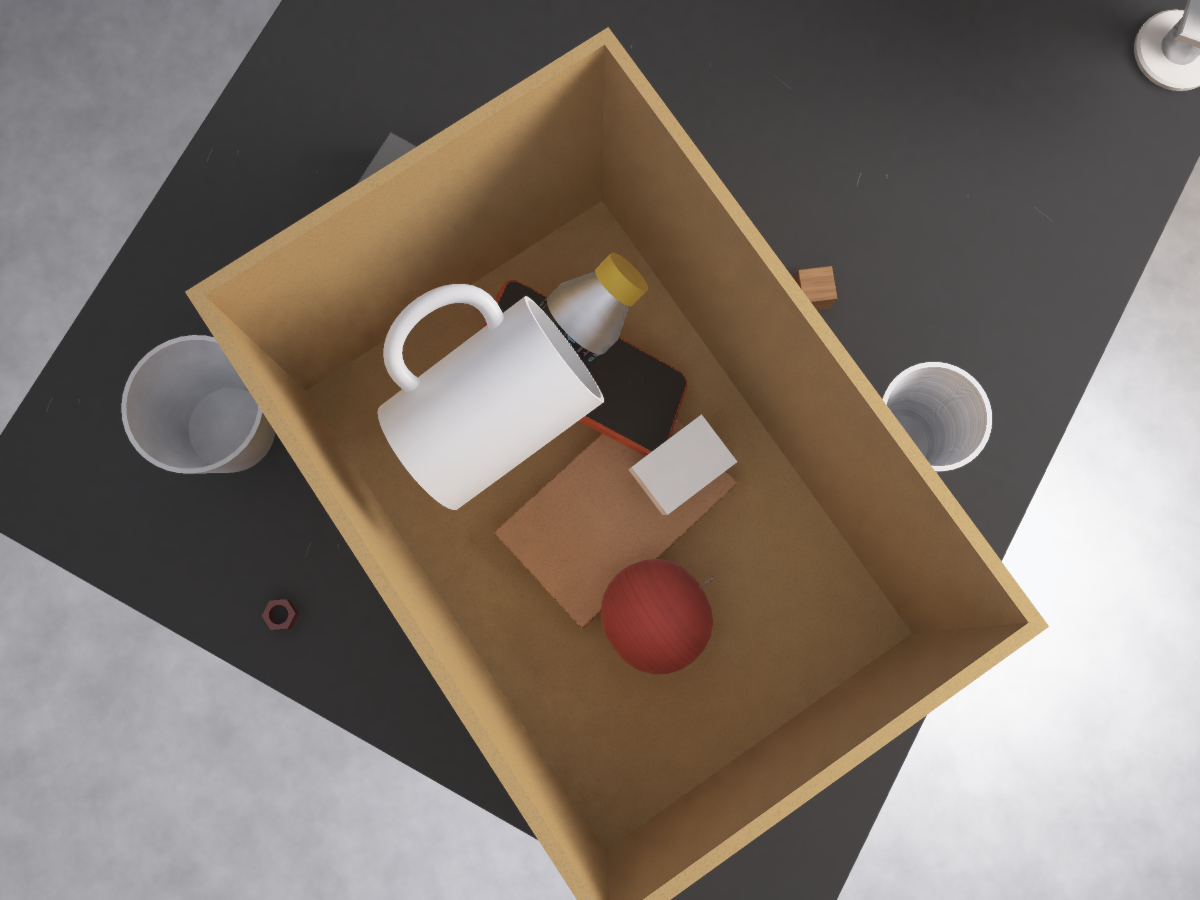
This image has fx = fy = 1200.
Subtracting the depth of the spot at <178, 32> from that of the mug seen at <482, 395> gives -1031 mm.
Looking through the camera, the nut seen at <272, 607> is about 789 mm away.
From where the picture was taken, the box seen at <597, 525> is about 786 mm away.
